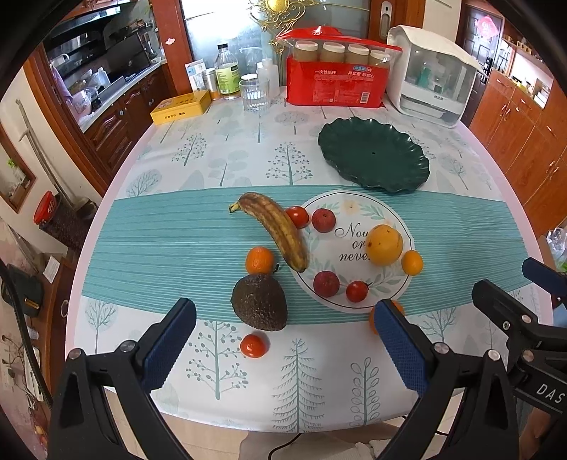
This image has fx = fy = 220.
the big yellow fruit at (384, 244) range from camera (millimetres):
255
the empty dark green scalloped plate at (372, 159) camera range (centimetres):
39
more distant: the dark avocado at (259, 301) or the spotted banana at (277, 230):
spotted banana
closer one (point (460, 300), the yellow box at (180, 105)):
point (460, 300)
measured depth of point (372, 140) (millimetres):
422
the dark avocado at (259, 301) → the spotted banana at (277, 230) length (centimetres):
10
